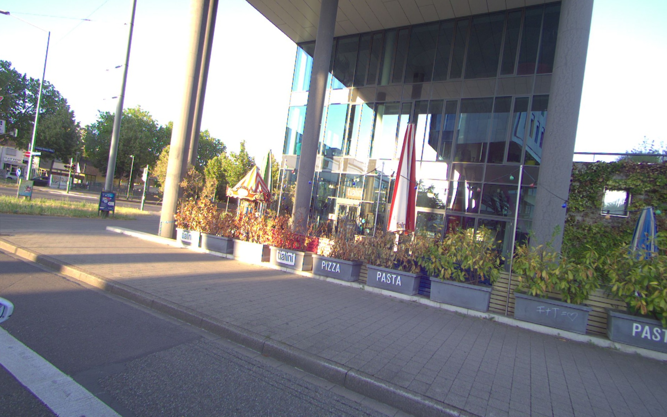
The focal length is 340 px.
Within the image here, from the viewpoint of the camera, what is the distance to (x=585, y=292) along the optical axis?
527cm

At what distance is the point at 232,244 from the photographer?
909cm

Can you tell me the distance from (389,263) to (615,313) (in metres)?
3.61

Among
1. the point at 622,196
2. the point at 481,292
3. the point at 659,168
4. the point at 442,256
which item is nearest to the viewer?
the point at 481,292

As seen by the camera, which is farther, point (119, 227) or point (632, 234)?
point (632, 234)

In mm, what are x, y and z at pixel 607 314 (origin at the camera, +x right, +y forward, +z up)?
(4402, 5550, -1506)

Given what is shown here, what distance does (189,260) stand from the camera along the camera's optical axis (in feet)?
26.2

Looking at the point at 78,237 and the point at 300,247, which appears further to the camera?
the point at 78,237

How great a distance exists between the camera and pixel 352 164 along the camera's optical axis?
56.2 feet

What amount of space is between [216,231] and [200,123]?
21.5 feet

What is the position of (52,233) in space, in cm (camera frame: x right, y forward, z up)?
(-787, 956, -43)

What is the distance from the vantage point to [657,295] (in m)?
4.65

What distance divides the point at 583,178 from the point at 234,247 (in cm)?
1661

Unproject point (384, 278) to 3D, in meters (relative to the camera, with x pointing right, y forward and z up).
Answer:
(0.97, 6.68, -1.14)

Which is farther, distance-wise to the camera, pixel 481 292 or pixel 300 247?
pixel 300 247

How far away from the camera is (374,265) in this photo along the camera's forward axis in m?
7.11

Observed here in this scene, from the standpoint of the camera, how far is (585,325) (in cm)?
512

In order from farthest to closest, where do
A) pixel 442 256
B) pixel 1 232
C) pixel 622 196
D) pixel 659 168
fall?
pixel 622 196 → pixel 659 168 → pixel 1 232 → pixel 442 256

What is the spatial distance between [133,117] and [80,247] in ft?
228

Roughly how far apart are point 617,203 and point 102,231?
21690 mm

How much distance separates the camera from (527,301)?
18.2 ft

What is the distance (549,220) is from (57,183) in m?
50.3

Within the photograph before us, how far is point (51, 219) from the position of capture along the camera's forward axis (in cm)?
1377
